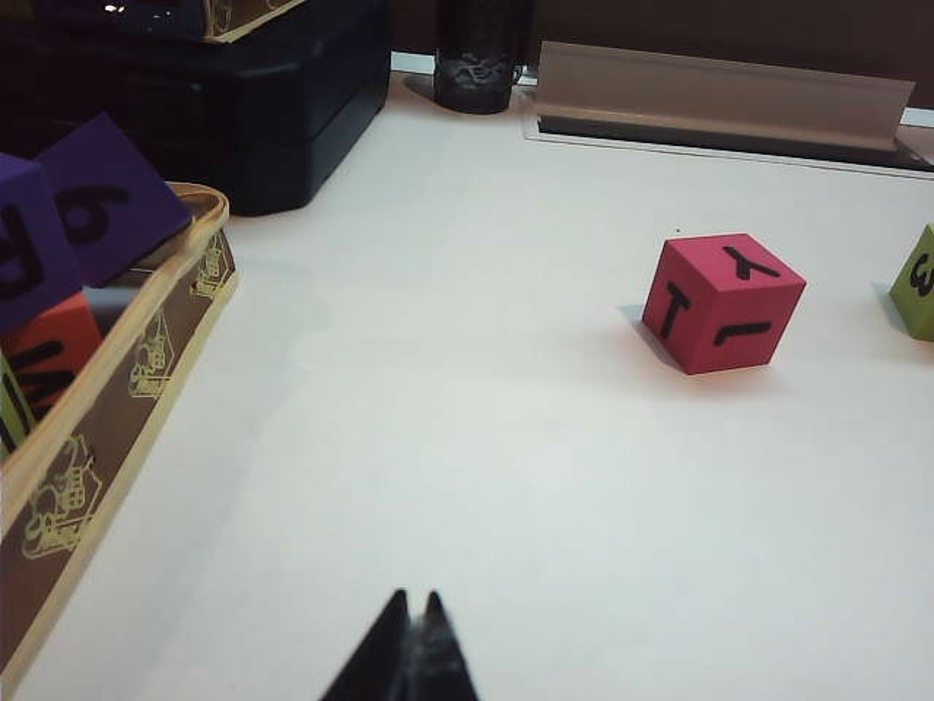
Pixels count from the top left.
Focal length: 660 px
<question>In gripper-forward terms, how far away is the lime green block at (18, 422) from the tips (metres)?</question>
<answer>0.124 metres</answer>
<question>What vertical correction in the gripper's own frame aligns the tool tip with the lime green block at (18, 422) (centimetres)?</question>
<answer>5.4 centimetres down</answer>
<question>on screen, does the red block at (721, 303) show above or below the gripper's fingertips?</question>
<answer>above</answer>
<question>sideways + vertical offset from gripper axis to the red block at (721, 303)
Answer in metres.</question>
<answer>0.120 metres to the right and 0.051 metres down</answer>
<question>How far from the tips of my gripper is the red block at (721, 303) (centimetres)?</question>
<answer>25.6 centimetres</answer>
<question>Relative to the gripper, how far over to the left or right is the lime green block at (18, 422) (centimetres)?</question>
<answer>15.2 centimetres to the left</answer>
